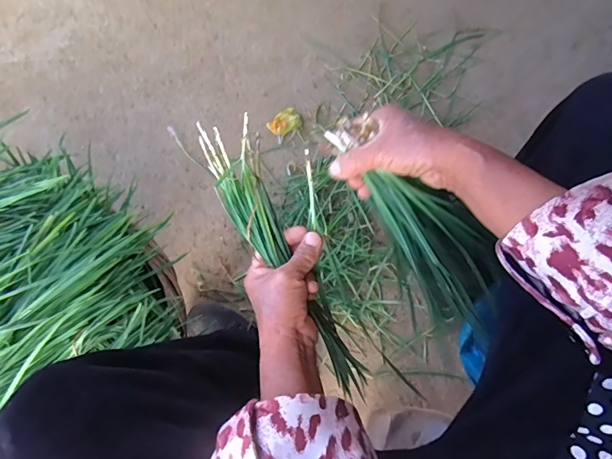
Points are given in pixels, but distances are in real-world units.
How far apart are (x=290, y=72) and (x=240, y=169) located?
0.577 m

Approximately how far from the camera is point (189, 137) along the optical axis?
893 mm

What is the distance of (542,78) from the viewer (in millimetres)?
927

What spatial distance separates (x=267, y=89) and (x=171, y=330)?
57.2 cm

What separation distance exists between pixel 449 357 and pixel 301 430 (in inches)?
19.28

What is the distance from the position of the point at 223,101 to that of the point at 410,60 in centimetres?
43.4

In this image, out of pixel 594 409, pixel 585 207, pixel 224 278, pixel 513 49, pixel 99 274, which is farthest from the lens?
pixel 513 49

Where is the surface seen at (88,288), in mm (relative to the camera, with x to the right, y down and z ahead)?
(-285, 78, 552)

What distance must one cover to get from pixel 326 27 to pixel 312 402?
2.859ft

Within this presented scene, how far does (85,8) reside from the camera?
0.981 metres

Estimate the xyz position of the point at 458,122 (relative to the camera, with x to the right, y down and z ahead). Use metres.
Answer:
(0.323, -0.227, 0.894)

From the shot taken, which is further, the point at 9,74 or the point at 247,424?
the point at 9,74

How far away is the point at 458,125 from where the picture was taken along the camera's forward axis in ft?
2.953

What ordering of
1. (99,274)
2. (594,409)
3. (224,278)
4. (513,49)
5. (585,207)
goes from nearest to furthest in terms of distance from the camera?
(585,207) < (594,409) < (99,274) < (224,278) < (513,49)

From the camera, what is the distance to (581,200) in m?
0.309

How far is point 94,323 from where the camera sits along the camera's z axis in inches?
21.40

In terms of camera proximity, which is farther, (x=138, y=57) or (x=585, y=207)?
(x=138, y=57)

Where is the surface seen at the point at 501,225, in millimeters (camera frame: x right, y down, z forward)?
(162, -3, 349)

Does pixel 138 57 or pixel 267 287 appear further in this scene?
pixel 138 57

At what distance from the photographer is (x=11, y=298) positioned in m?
0.509

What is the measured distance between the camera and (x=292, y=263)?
0.406 m

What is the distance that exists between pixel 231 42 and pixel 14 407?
0.845m

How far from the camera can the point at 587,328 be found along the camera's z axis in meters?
0.314
